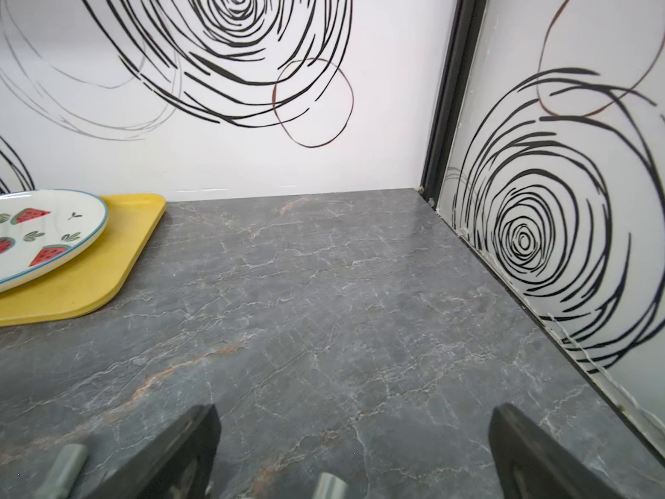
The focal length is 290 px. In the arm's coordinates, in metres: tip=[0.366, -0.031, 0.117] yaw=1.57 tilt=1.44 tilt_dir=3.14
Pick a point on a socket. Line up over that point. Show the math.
Socket: pixel (326, 491)
Going straight down, the gripper lands: below the image
Error right in the image ≈ -0.015 m
Error up in the image ≈ 0.011 m
Image right, in the arm's axes = (cos(yaw), sin(yaw)) = (cos(1.57), sin(1.57)) = (0.001, 1.000)
Image up, in the arm's axes = (-sin(yaw), cos(yaw)) = (-1.000, 0.001)
Move = error right * image right + error up * image up = -0.015 * (0.001, 1.000) + 0.011 * (-1.000, 0.001) = (-0.011, -0.015) m
Goal = tip + move = (0.366, -0.031) + (-0.011, -0.015) = (0.355, -0.046) m
Length of the move = sqrt((-0.011)^2 + (-0.015)^2) = 0.019 m
Already lined up (within 0.02 m)? 0.019 < 0.02, so yes
